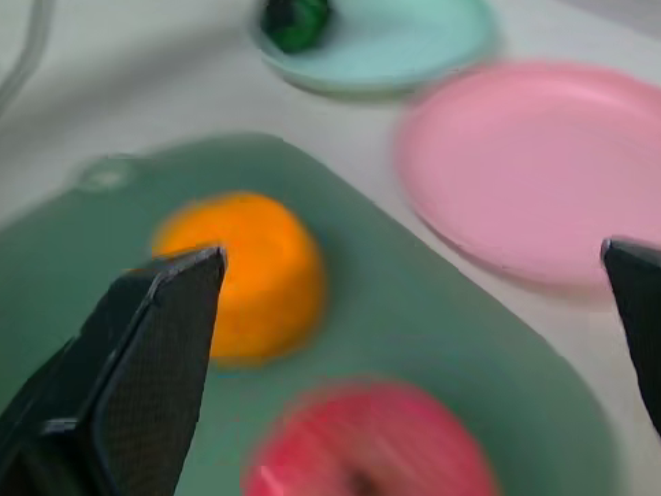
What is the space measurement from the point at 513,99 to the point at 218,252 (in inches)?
12.25

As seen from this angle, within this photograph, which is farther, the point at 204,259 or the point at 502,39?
the point at 502,39

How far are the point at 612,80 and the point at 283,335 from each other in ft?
0.890

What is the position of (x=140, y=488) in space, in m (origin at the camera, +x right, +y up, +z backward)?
(-0.023, -0.029, -0.067)

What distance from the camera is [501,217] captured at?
29.0 cm

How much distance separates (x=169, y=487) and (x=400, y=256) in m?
0.215

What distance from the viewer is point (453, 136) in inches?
13.36

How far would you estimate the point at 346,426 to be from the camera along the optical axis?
0.501 ft

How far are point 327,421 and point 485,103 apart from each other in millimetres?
270

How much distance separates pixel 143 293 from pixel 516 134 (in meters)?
0.309

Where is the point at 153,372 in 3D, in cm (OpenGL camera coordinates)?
(-2.2, -1.6, -7.0)

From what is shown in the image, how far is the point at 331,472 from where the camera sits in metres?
0.145

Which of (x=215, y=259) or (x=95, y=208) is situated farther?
(x=95, y=208)

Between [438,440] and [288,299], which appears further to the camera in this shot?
[288,299]

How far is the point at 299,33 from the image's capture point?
399 mm

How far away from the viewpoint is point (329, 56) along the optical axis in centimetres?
42.3

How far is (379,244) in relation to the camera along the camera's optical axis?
28.7cm

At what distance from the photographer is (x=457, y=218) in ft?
0.961

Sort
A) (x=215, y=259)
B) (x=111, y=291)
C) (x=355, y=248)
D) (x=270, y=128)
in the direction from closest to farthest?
(x=111, y=291) → (x=215, y=259) → (x=355, y=248) → (x=270, y=128)

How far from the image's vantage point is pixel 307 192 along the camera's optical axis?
31.9 cm

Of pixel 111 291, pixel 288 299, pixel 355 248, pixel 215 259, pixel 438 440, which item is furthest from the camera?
pixel 355 248

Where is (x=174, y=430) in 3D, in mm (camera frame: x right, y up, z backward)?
(-22, -25, -77)

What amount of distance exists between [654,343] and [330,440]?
0.094 m
